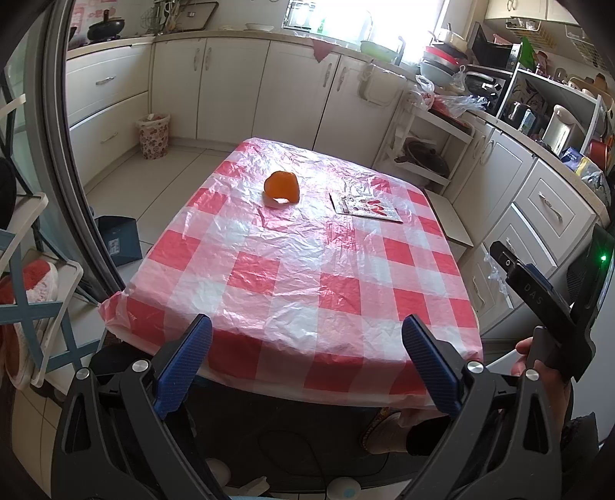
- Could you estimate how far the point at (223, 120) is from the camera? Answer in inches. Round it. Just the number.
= 47
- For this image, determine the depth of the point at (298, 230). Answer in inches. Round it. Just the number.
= 14
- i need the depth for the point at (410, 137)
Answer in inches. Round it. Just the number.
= 43
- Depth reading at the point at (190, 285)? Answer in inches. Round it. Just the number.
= 10
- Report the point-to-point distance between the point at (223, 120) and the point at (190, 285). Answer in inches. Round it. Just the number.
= 51
